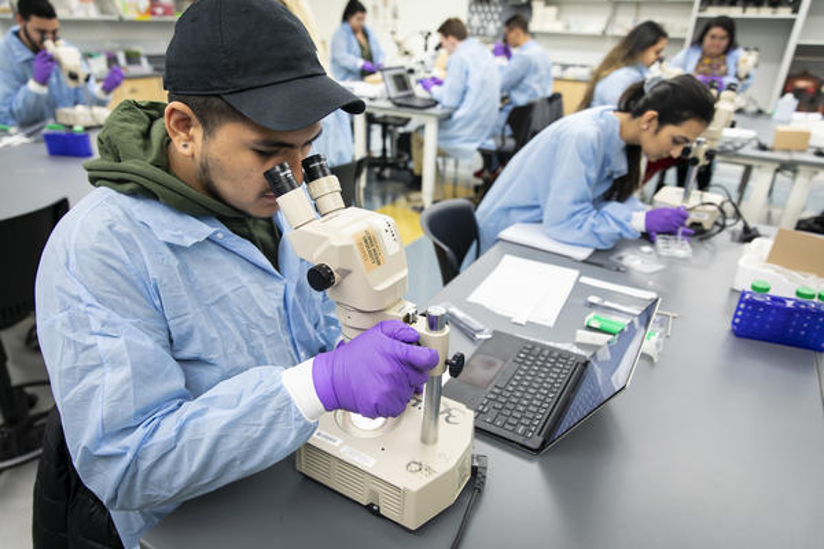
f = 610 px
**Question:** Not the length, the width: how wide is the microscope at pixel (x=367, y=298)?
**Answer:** 0.190 metres, roughly.

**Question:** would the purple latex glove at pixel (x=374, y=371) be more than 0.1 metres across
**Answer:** Nope

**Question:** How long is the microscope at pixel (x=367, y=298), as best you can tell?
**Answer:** Probably 0.390 metres.

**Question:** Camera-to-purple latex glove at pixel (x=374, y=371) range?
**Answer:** Roughly 0.601 metres from the viewpoint.

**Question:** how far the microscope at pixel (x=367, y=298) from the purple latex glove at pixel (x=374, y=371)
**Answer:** Straight line: 0.072 metres.

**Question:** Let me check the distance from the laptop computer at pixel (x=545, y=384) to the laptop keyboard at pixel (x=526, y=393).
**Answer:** 0.034 metres or so.

